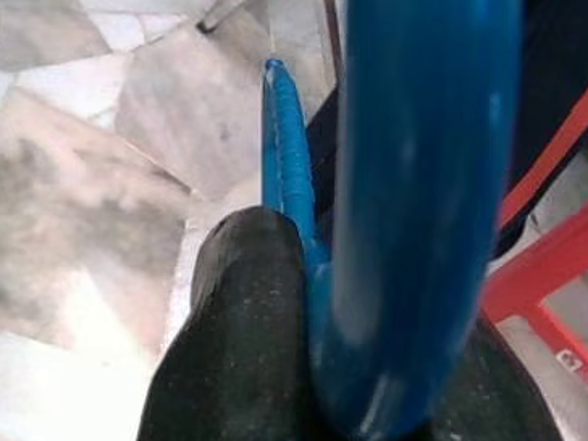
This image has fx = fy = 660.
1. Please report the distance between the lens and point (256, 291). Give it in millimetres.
68 mm
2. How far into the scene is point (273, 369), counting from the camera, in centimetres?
6.1 cm
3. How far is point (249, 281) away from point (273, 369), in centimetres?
1.1 cm
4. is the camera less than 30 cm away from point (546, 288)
No
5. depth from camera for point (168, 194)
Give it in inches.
38.7 in
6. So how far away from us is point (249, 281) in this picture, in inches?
2.7 in
